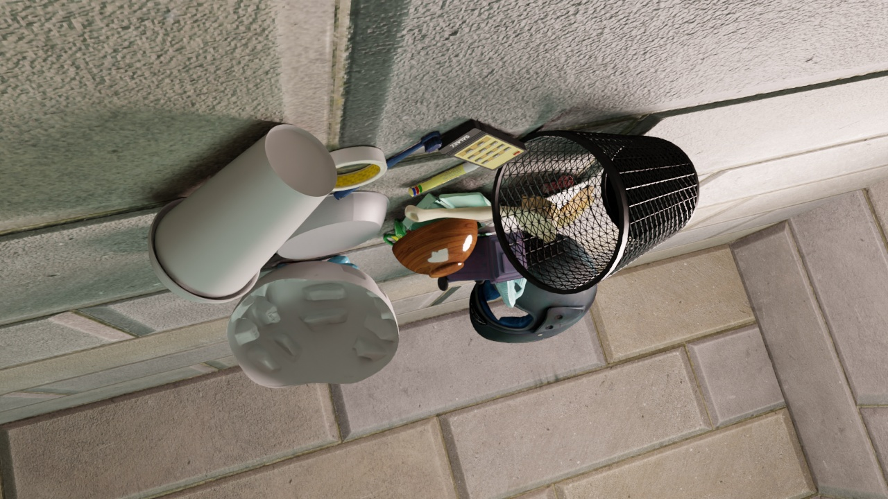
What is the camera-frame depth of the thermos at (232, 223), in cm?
67.7
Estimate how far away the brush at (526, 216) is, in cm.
96.2
